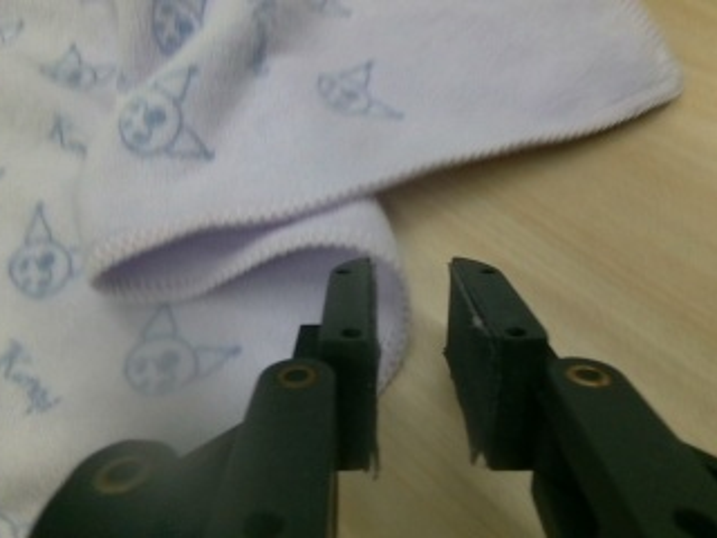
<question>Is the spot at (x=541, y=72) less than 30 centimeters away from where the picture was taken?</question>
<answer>yes</answer>
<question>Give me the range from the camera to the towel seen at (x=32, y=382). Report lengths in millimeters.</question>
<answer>Around 125 millimeters.</answer>
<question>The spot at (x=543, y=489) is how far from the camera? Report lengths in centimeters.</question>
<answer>The spot at (x=543, y=489) sits about 7.3 centimeters away.</answer>
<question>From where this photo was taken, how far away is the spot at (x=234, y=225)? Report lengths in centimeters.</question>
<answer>I'd estimate 12.0 centimeters.</answer>
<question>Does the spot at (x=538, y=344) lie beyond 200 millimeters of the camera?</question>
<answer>no</answer>
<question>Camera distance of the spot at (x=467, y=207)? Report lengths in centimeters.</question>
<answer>Around 14.2 centimeters.</answer>
